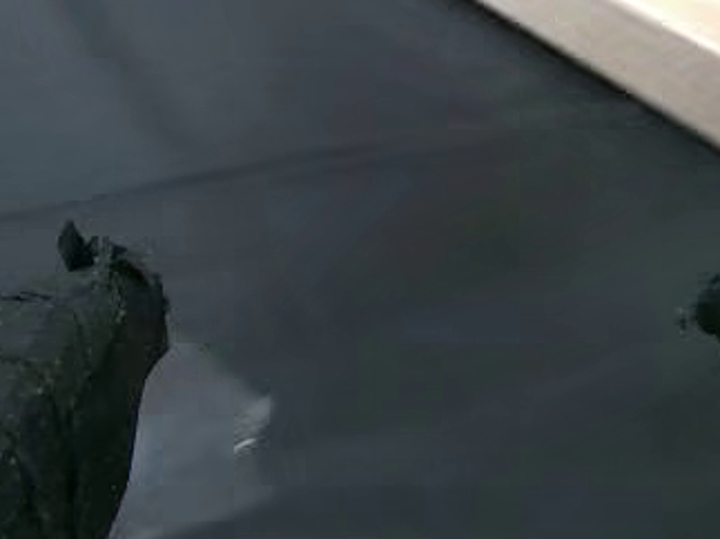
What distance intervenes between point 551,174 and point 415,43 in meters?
0.11

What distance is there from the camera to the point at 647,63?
0.34 m

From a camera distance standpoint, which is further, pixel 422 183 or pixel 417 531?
pixel 422 183

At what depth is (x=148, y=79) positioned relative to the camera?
314mm

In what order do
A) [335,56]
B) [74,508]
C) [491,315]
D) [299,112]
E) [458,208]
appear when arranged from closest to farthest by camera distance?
[74,508]
[491,315]
[458,208]
[299,112]
[335,56]

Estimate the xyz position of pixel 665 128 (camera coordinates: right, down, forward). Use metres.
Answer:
(0.112, -0.052, 0.327)

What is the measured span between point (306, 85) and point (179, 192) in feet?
0.29

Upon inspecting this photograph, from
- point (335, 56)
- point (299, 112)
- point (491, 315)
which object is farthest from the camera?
point (335, 56)

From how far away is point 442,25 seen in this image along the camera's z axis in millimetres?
390

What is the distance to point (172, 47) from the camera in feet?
1.11

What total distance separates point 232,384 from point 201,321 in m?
0.02

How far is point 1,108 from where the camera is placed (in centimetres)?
28.6

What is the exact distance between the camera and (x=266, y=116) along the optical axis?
302 millimetres

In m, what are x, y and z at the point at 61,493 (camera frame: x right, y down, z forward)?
(-0.023, 0.017, 0.074)

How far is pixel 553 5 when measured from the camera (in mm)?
379

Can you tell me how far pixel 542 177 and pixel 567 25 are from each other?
11.7 centimetres

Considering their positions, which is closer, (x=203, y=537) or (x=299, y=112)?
(x=203, y=537)

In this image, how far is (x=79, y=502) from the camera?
7.8 cm

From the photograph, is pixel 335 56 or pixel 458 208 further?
pixel 335 56

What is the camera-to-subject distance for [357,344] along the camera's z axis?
0.701 ft

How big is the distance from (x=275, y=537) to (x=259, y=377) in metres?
0.04

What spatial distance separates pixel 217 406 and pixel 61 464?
0.12 meters

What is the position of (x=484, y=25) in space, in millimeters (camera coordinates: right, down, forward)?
(56, -108, 395)
